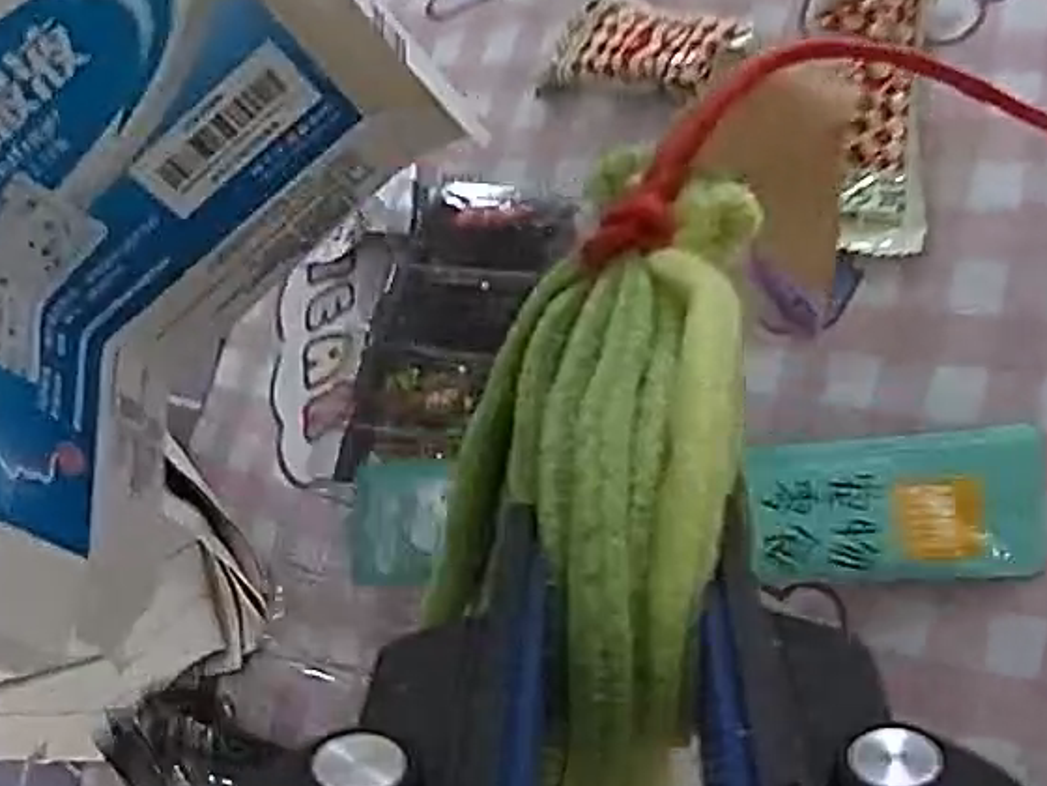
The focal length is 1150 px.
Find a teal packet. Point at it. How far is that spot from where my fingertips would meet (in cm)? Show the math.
Where the fingertips would meet: at (616, 570), depth ≈ 12.9 cm
Teal packet: at (892, 506), depth ≈ 21.9 cm
Ahead = object depth - fingertip depth = 21.9 - 12.9 = 9.0 cm
Right of the fingertips ≈ 5.5 cm
Down from the fingertips ≈ 1.3 cm
Straight-line distance = sqrt(ahead^2 + right^2 + down^2) = sqrt(9.0^2 + 5.5^2 + 1.3^2) = 10.6 cm
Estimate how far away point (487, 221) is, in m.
0.31
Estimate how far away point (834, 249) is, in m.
0.26
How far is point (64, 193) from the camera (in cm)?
24.4
